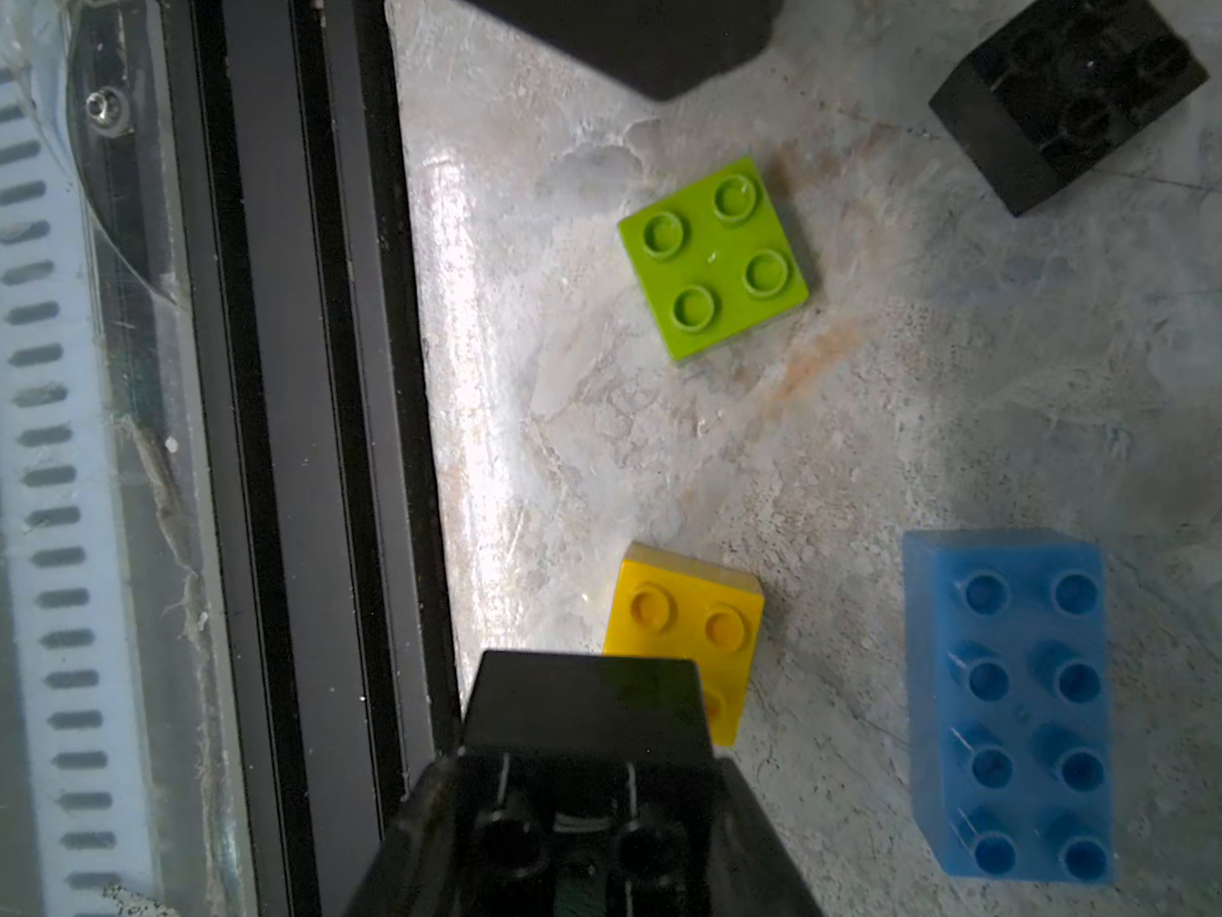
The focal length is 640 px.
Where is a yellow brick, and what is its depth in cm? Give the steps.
Location: (689, 615)
Opposite edges: (608, 628), (752, 661)
Size in the image = sqrt((752 - 608)^2 + (661 - 628)^2) = 148 px
Real size ≈ 3.2 cm
Distance = focal length * real size / size in the image = 640 * 3.2 / 148 = 13.8 cm
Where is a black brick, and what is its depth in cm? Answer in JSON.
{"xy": [578, 734], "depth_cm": 8.3}
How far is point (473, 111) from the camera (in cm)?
16.0
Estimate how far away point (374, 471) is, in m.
0.172
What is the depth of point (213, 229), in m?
0.176
